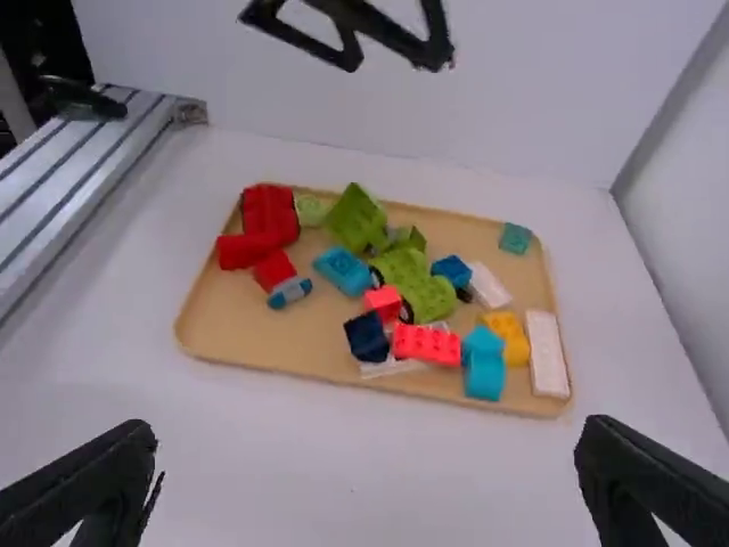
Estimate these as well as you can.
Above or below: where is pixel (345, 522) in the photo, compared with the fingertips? Below
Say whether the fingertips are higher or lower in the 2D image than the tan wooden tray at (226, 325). Lower
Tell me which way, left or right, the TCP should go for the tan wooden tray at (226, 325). Left
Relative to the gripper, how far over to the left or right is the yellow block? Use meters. Right 0.138 m
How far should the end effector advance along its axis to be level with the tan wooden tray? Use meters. 0.295 m
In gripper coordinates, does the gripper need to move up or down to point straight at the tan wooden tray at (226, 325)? Down
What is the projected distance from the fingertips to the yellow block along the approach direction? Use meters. 0.314 m
